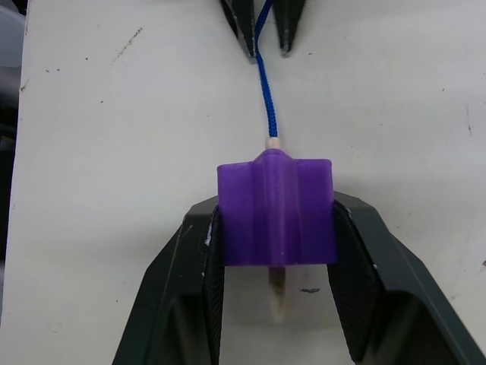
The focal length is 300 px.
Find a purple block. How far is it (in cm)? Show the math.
Location: (276, 197)
Opposite edges: (274, 149), (278, 265)
Size in pixels = √((278 − 274)² + (265 − 149)²) = 116 px
True size ≈ 2.9 cm
Depth = focal length × true size / size in pixels = 300 × 2.9 / 116 = 7.5 cm
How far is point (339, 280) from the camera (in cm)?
7.7
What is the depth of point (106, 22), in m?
0.120
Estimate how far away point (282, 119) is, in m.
0.107
